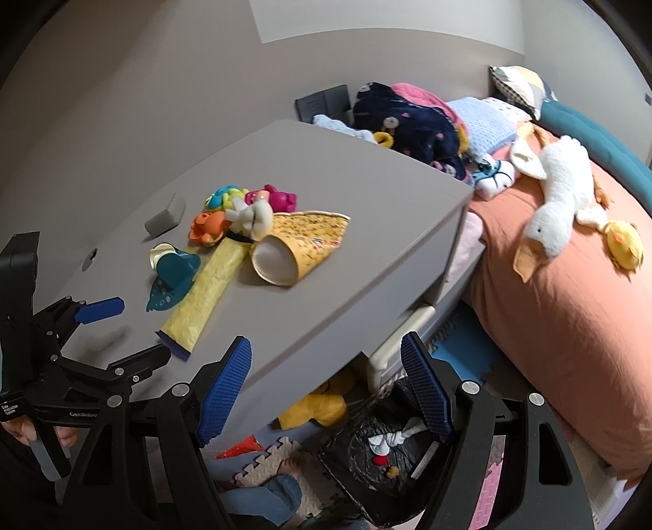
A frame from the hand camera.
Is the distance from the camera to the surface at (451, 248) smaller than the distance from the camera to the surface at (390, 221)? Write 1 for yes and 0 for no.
0

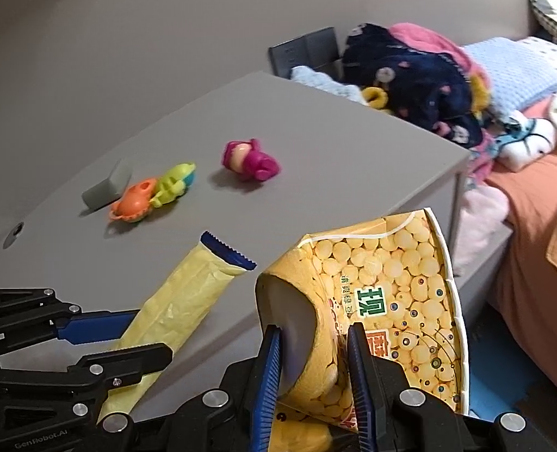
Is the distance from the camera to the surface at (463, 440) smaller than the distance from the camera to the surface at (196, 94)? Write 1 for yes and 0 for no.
1

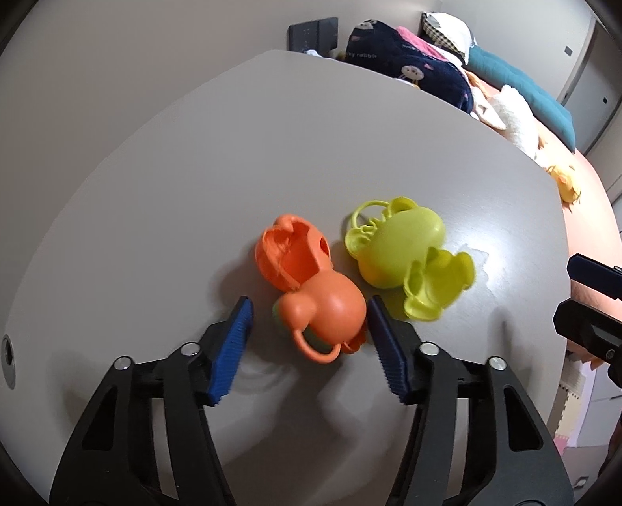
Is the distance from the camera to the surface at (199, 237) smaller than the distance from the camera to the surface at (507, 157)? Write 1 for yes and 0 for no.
1

